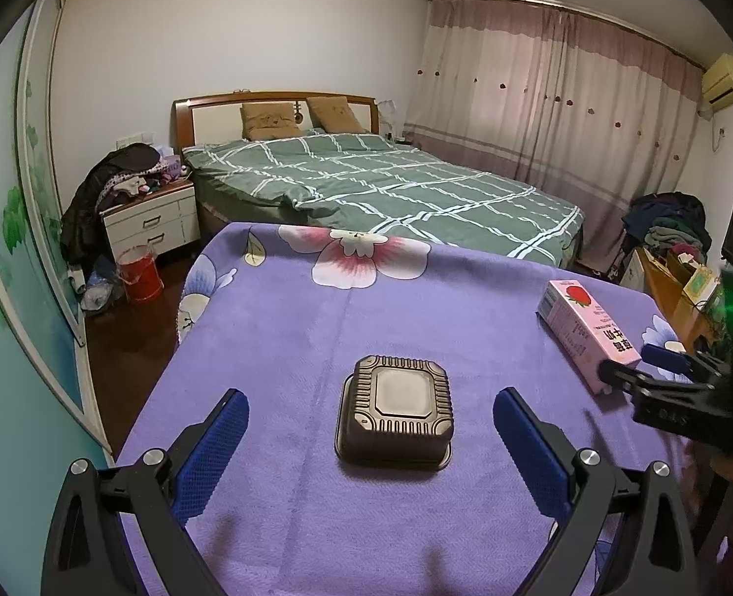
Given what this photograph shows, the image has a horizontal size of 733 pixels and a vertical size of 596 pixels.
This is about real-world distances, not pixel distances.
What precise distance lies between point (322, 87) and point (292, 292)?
259.7 centimetres

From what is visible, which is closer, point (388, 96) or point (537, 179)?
point (537, 179)

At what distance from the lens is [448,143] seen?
111.84 inches

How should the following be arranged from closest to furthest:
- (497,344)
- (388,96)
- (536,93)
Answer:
1. (497,344)
2. (536,93)
3. (388,96)

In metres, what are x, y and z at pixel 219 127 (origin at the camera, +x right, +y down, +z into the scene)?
(-0.997, -1.171, 1.658)

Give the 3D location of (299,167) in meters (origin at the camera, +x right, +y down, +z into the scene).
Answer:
(-0.350, -0.691, 1.472)

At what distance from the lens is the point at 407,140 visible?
3079mm

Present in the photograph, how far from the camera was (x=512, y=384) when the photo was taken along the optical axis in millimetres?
209

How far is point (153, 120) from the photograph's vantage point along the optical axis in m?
1.331

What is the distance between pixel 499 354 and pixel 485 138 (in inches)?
120.52

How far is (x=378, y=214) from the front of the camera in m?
0.936

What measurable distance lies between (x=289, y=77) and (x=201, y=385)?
2517 millimetres

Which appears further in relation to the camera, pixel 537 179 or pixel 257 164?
pixel 537 179

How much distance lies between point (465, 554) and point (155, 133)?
2.254 meters

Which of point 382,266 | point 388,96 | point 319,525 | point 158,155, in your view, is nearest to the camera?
point 319,525

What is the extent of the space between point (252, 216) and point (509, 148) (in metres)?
2.535

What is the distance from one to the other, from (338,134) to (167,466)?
2407mm

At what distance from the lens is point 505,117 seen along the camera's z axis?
235.4 centimetres

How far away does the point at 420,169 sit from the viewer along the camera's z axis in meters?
1.750

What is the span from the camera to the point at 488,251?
0.805 meters

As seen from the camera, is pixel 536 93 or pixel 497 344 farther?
pixel 536 93

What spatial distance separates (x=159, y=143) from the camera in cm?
144.8

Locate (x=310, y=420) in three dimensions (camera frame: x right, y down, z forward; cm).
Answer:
(-3.5, 7.4, 17.3)
